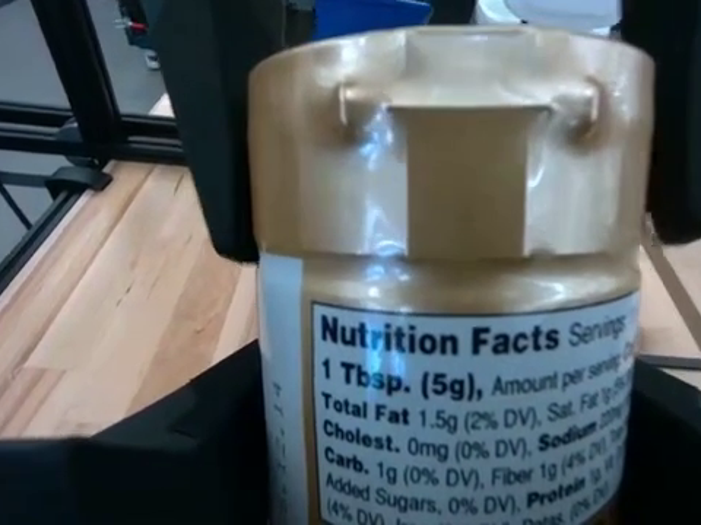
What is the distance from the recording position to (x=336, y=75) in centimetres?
5.4

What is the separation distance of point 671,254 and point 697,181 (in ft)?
0.807

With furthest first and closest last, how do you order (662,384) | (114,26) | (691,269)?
(114,26), (691,269), (662,384)

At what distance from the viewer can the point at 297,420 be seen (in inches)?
2.48

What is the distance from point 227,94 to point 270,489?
0.061 meters

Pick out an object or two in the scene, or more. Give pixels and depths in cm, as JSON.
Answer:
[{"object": "tan-lidded jar", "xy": [449, 219], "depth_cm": 5.1}]

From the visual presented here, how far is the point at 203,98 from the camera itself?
73mm

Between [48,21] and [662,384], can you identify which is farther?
[48,21]

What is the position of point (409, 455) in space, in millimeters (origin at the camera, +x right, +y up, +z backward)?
(7, -23, -55)

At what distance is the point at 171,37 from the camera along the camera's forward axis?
0.074m

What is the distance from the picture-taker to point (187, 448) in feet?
0.188

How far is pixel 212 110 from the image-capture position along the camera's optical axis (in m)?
0.073

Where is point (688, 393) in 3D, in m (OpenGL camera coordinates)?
(0.053, -0.021, -0.070)

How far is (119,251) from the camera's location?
1.479 feet

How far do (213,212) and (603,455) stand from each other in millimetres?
64

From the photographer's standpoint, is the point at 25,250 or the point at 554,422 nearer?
the point at 554,422

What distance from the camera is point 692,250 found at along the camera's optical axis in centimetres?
26.5

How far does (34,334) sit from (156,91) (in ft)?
6.906
